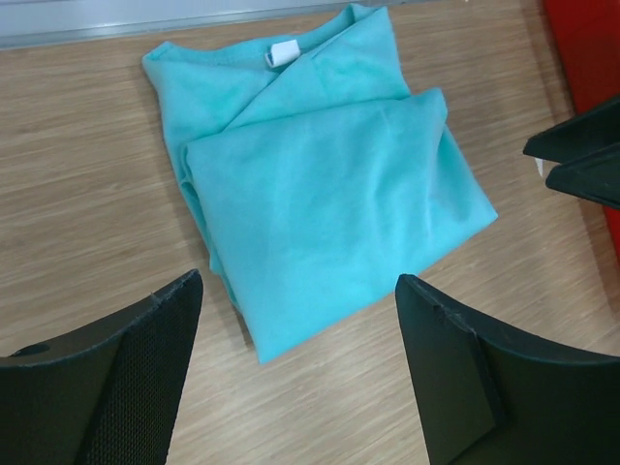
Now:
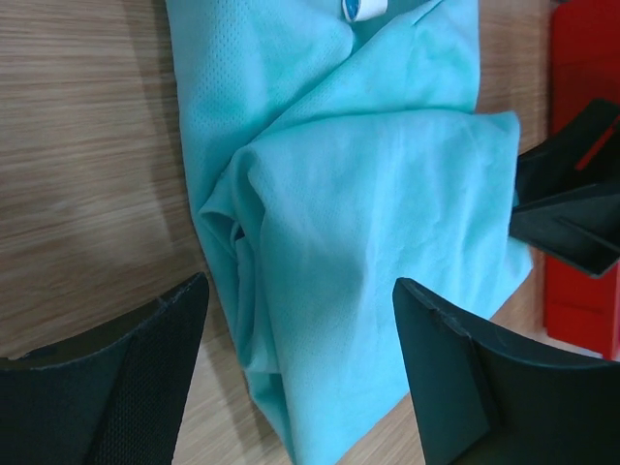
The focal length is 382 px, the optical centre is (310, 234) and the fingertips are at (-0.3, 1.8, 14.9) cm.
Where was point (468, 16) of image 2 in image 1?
[374, 38]
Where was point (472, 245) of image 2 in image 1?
[386, 191]
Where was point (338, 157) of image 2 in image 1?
[249, 144]
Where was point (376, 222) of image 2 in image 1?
[284, 180]
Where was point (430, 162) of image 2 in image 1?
[339, 138]
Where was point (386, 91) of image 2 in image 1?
[307, 100]
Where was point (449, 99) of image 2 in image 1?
[376, 93]
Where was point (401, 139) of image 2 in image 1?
[307, 127]
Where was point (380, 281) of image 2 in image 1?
[294, 217]
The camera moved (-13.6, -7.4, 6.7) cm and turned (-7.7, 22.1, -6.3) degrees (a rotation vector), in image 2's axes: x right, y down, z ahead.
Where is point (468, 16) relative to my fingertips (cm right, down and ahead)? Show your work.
In image 1: (374, 38)
Lens distortion: small
Without the rotation = (374, 38) rotated by (7.7, -22.1, 6.3) degrees = (250, -31)
Shift in x = 250 - 468 = -218 px
Pixels from centre = 250 - 310 = -60 px
Depth = (focal length × move right - pixels from centre × move ahead) / shift = (382 × (-13.6) - (-60) × 6.7) / (-218) = (-5195.2 - (-402)) / (-218) = -4793.2 / (-218) = 22.0 cm
Right of the camera ≈ 9.2 cm
Down from the camera ≈ -12.7 cm
From the fingertips = (right, down, depth) - fingertips = (9.2, -12.7, 22.0) - (-0.3, 1.8, 14.9) = (9.5, -14.5, 7.1) cm
Would the fingertips close on that exact spot? no
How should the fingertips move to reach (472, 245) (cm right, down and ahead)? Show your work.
In image 1: (386, 191)
Lens distortion: small
Without the rotation = (386, 191) rotated by (7.7, -22.1, 6.3) degrees = (244, 138)
Shift in x = 244 - 472 = -228 px
Pixels from centre = 244 - 310 = -66 px
Depth = (focal length × move right - pixels from centre × move ahead) / shift = (382 × (-13.6) - (-66) × 6.7) / (-228) = (-5195.2 - (-442.2)) / (-228) = -4753 / (-228) = 20.8 cm
Right of the camera = (x - centre x) × depth / focal length = (472 - 310) × 20.8 / 382 = 8.8 cm
Down from the camera = (y - centre y) × depth / focal length = (245 - 234) × 20.8 / 382 = 0.6 cm
From the fingertips = (right, down, depth) - fingertips = (8.8, 0.6, 20.8) - (-0.3, 1.8, 14.9) = (9.1, -1.2, 5.9) cm
Would the fingertips close on that exact spot? no
